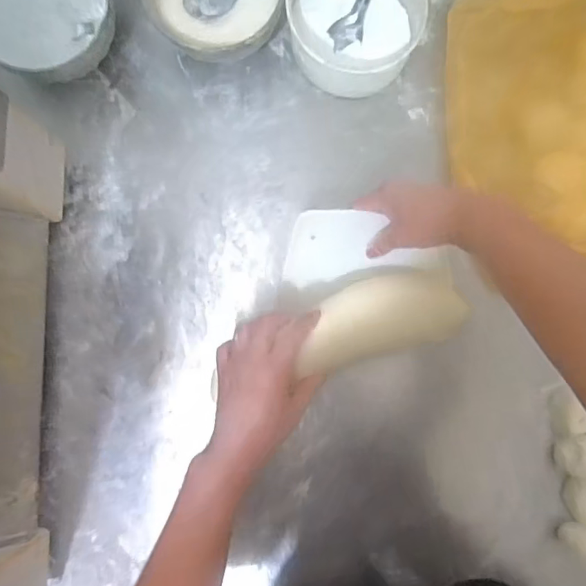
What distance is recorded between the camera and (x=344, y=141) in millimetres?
552

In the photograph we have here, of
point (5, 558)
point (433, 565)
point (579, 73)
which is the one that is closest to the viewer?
point (5, 558)

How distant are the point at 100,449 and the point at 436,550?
0.380m

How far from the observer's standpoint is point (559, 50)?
0.542 meters

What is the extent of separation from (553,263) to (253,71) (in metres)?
0.389

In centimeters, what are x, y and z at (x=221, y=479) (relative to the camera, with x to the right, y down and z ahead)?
(-5.8, 15.2, 38.9)

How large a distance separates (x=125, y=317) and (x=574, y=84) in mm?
550

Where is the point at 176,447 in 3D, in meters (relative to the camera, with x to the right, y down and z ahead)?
(-0.125, 0.168, 0.520)

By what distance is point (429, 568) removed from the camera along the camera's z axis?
0.491m

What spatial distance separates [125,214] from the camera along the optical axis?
554mm

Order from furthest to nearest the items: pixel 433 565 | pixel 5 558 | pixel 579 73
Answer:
pixel 579 73
pixel 433 565
pixel 5 558

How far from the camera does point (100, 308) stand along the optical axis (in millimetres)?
538

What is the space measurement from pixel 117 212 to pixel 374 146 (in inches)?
11.44

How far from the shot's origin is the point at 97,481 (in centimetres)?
52.3

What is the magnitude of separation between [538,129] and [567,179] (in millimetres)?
63

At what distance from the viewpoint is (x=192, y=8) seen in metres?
0.528

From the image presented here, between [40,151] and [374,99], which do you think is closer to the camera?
[40,151]

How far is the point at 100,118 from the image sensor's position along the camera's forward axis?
567mm

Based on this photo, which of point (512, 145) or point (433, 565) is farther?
point (512, 145)

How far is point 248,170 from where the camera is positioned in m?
0.553

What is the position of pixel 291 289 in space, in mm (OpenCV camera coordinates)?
(-1, -2, 532)

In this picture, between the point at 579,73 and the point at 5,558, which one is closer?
the point at 5,558

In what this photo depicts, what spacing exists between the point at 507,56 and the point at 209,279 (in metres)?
0.400
